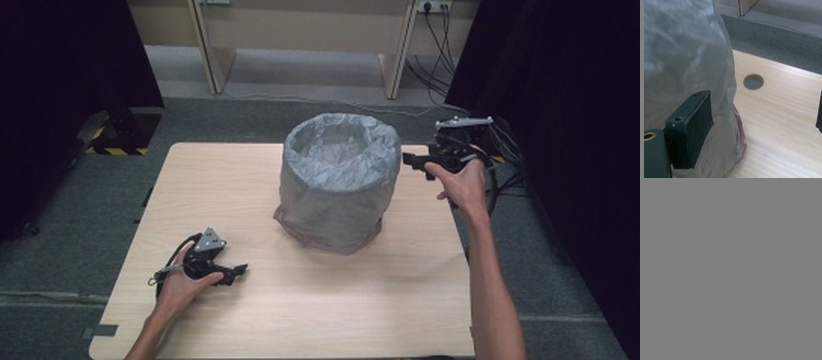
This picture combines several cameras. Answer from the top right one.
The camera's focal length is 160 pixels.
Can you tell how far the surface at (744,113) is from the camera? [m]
Somewhere near 0.341 metres.
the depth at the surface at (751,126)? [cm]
About 32.2 centimetres from the camera.
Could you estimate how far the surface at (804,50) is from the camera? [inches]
Somewhere near 52.5 inches.
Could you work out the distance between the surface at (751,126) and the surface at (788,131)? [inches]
The distance is about 2.8 inches.
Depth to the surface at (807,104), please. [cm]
I'd estimate 33.0 centimetres.
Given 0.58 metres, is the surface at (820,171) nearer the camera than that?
yes
